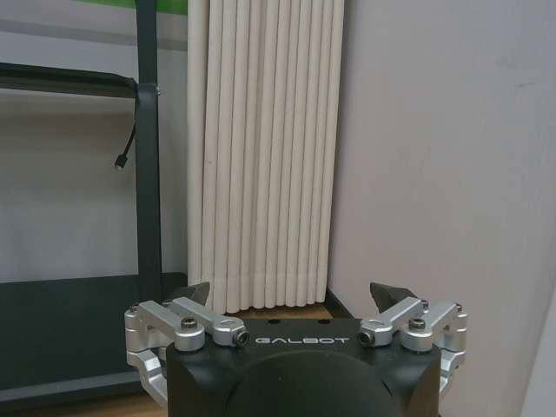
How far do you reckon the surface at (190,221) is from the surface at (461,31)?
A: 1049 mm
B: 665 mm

B: 665 mm

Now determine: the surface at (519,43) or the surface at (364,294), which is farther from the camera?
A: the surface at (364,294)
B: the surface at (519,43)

A: the surface at (364,294)

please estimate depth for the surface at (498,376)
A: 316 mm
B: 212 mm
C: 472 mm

C: 472 mm

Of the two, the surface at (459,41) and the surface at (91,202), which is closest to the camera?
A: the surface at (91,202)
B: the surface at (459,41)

B: the surface at (459,41)

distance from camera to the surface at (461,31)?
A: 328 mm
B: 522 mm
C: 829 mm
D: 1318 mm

B: 522 mm

